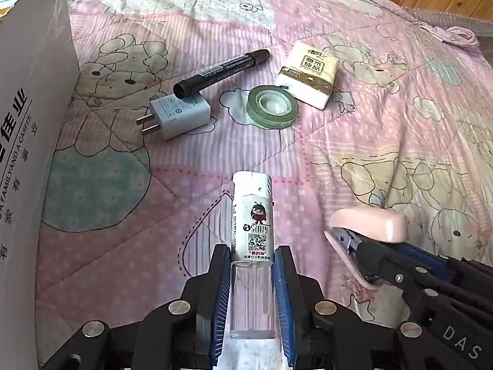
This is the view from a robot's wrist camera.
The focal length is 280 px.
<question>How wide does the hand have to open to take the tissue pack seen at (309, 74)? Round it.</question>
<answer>It measures about 5 cm.</answer>
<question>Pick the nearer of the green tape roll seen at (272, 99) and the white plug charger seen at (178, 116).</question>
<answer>The white plug charger is nearer.</answer>
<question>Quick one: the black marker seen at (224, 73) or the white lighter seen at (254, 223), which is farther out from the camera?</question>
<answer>The black marker is further.</answer>
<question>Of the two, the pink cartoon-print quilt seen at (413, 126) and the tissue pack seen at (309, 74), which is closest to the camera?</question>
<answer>The tissue pack, by the look of it.</answer>
